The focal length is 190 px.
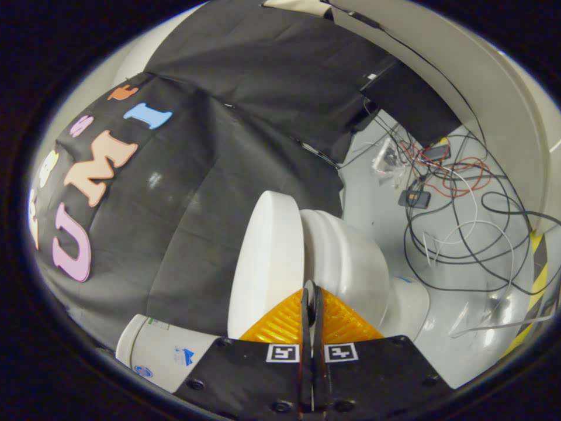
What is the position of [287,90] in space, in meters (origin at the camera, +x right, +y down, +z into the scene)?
(0.000, -0.844, 0.958)

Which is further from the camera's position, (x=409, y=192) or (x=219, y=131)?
(x=219, y=131)

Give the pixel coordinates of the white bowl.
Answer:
(347, 263)

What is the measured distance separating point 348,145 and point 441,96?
883mm

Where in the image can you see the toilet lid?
(266,257)

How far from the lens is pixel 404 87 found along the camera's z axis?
13.95 inches

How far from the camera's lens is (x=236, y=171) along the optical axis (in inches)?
33.81

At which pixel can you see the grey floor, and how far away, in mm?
[374,216], 658 mm

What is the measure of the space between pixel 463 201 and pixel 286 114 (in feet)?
3.552

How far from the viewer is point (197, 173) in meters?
0.764

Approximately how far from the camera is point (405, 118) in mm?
441

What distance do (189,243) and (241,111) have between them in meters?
0.876

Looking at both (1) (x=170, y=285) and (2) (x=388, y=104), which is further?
(1) (x=170, y=285)

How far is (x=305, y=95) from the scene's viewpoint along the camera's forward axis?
98.1 centimetres

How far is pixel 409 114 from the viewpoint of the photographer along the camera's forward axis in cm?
42.0

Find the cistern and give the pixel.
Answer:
(160, 351)

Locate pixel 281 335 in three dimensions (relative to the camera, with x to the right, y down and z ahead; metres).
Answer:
(-0.003, 0.071, 0.077)

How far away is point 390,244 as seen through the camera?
518mm

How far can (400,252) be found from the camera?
1.517 ft

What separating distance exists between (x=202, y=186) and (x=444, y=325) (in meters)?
0.937

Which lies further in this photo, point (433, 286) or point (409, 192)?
point (409, 192)
